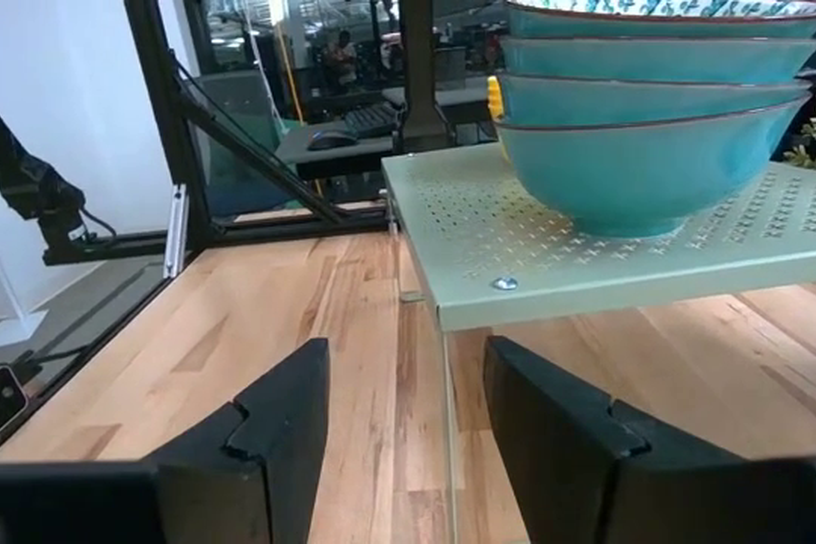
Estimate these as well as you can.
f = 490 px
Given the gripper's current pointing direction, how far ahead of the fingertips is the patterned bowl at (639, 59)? roughly 0.085 m
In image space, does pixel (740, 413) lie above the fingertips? no
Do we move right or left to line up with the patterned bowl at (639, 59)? right
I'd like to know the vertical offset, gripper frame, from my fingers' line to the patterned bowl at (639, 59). up: 0.065 m
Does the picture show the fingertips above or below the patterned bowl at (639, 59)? below
